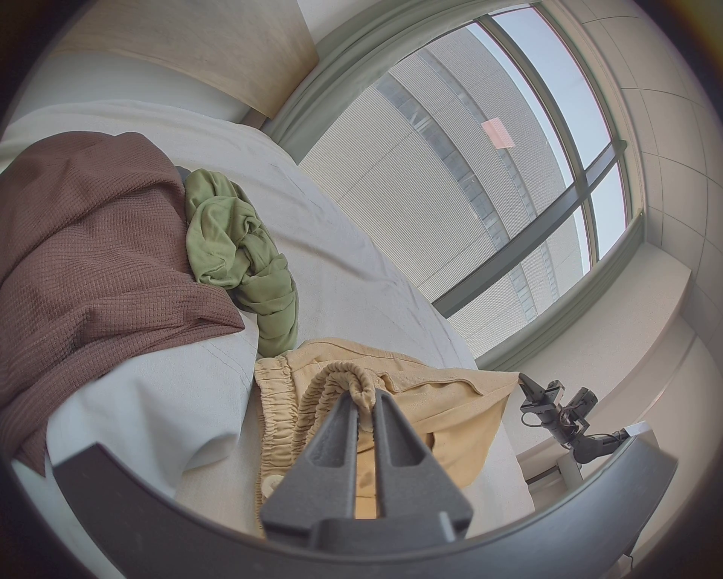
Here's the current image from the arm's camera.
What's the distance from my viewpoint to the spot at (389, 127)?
around 0.886 m
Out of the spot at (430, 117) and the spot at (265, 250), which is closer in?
the spot at (265, 250)
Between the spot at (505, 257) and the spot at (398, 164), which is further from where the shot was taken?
the spot at (505, 257)
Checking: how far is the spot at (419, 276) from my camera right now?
around 1.348 m
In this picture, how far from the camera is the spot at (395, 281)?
around 0.809 m
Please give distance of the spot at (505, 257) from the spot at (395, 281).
around 0.997 m
